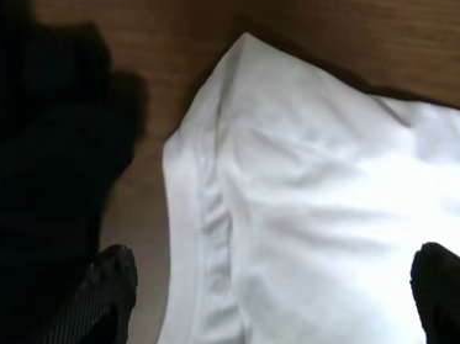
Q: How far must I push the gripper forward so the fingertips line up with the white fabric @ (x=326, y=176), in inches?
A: Roughly 5.2 in.
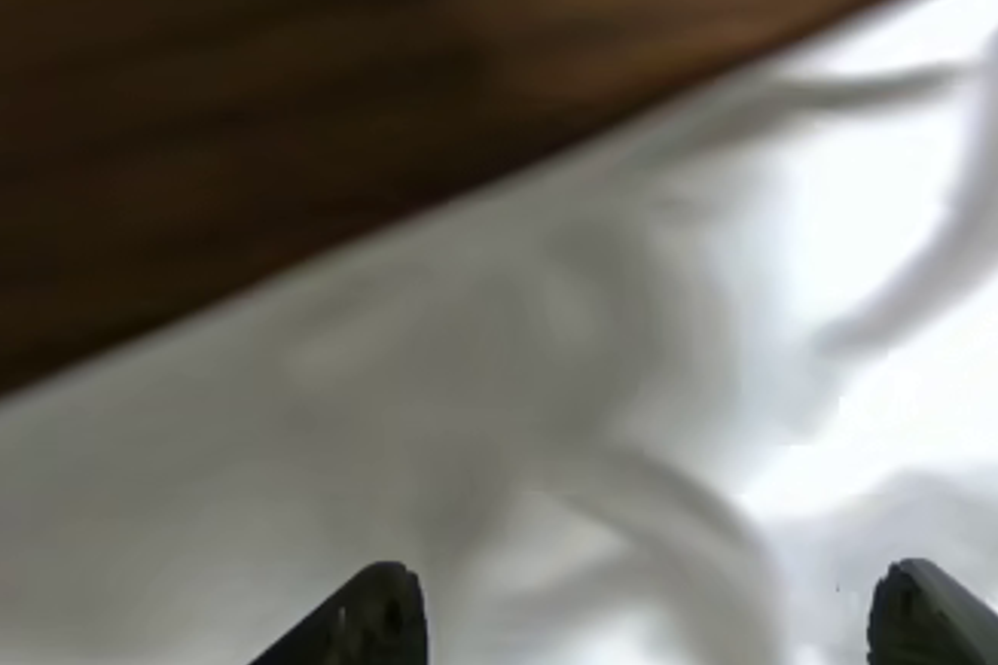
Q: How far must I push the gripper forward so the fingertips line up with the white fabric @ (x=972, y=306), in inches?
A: Roughly 2.7 in.
